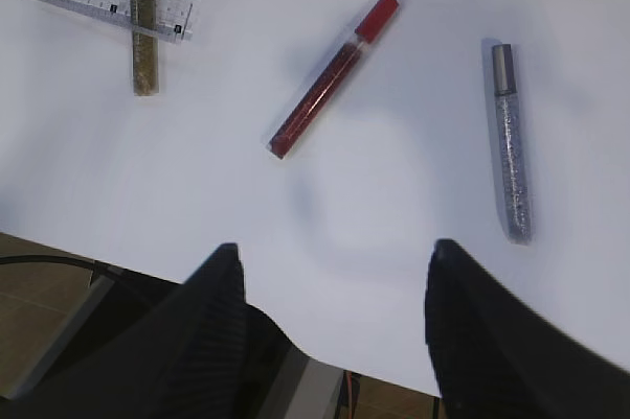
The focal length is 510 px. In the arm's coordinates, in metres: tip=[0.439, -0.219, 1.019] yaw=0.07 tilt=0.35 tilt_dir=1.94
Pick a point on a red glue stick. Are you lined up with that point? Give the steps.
Red glue stick: at (333, 74)
Going straight down, the gripper lands at: (362, 155)
Error right in the image ~ -0.019 m
Error up in the image ~ 0.054 m
Image right, in the arm's axes = (cos(yaw), sin(yaw)) = (cos(0.07), sin(0.07)) = (0.998, 0.070)
Image up, in the arm's axes = (-sin(yaw), cos(yaw)) = (-0.070, 0.998)
Move = error right * image right + error up * image up = -0.019 * (0.998, 0.070) + 0.054 * (-0.070, 0.998) = (-0.023, 0.053) m
Goal = tip + move = (0.439, -0.219) + (-0.023, 0.053) = (0.416, -0.166) m
Distance to move = sqrt((-0.023)**2 + 0.053**2) = 0.058 m
Lined up (within 0.02 m)? 0.058 >= 0.02, so no
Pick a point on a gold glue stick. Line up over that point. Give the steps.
Gold glue stick: at (142, 5)
Going straight down, the gripper lands at: (362, 155)
Error right in the image ~ -0.149 m
Error up in the image ~ 0.103 m
Image right, in the arm's axes = (cos(yaw), sin(yaw)) = (cos(0.07), sin(0.07)) = (0.998, 0.070)
Image up, in the arm's axes = (-sin(yaw), cos(yaw)) = (-0.070, 0.998)
Move = error right * image right + error up * image up = -0.149 * (0.998, 0.070) + 0.103 * (-0.070, 0.998) = (-0.156, 0.092) m
Goal = tip + move = (0.439, -0.219) + (-0.156, 0.092) = (0.283, -0.127) m
Distance to move = sqrt((-0.156)**2 + 0.092**2) = 0.181 m
Already lined up (within 0.02 m)? 0.181 >= 0.02, so no
